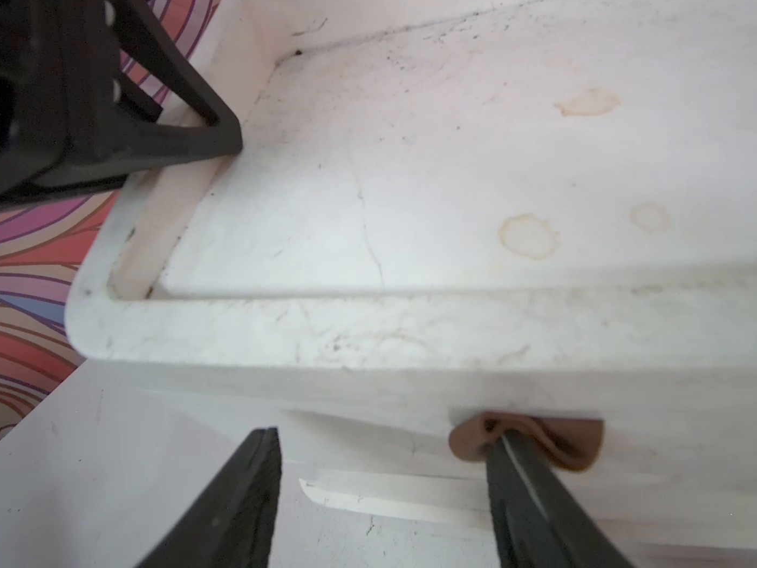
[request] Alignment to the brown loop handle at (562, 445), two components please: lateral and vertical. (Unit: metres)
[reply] Right: 0.040m, then up: 0.010m.
